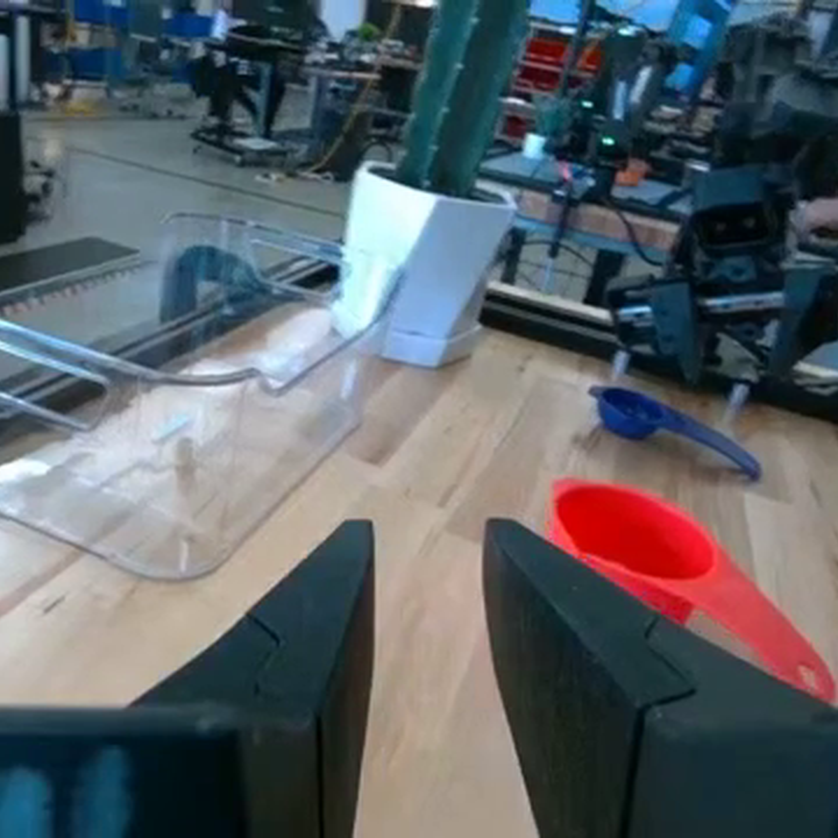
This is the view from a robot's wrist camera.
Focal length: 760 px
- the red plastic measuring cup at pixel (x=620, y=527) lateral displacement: 11.9 cm right
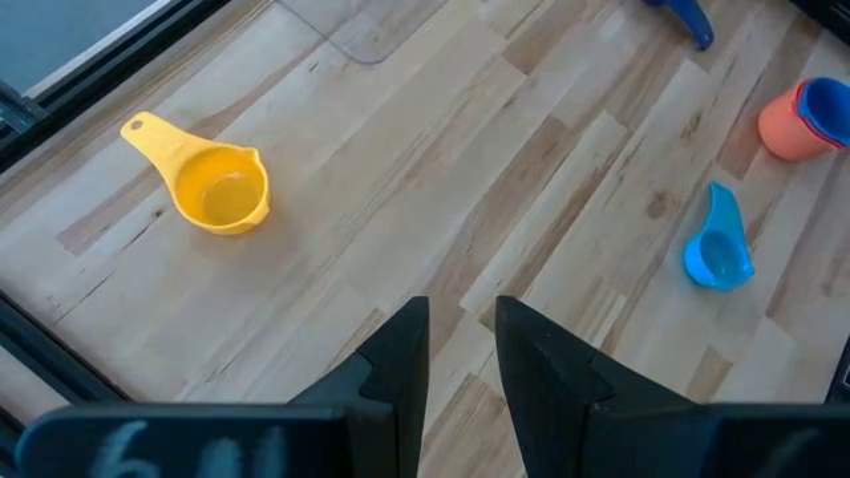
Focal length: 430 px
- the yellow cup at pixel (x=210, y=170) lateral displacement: 19.5 cm left
